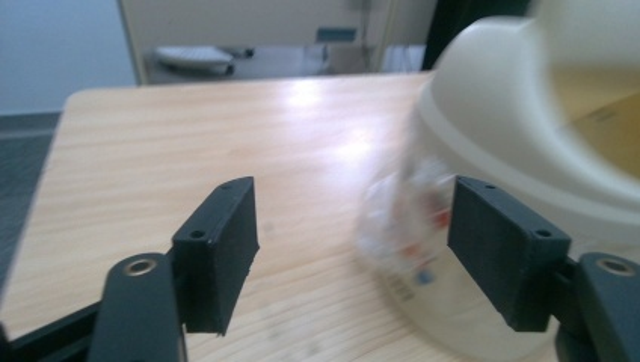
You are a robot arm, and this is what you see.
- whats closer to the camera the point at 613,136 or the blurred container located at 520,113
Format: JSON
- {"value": "blurred container located at 520,113"}
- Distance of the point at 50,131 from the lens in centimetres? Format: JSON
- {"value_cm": 131.8}
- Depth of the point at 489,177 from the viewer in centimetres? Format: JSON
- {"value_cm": 13.3}
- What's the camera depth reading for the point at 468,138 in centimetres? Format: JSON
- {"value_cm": 14.0}
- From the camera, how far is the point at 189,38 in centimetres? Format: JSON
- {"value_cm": 133.0}
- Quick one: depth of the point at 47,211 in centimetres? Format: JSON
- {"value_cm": 25.3}
